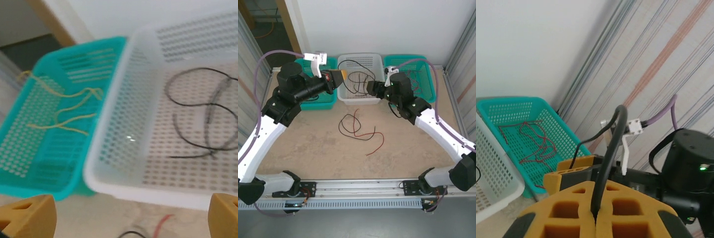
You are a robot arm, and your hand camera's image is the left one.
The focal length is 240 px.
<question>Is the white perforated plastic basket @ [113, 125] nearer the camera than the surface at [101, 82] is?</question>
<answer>yes</answer>
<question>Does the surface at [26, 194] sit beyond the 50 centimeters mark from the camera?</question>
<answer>no</answer>
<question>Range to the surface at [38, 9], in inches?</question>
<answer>Maybe 25.5 inches.</answer>
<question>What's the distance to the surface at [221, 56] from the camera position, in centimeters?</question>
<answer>46.7 centimeters.</answer>
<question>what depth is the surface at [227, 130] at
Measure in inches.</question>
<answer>Its depth is about 15.2 inches.</answer>
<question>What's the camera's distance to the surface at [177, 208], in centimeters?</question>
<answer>Close to 36.5 centimeters.</answer>
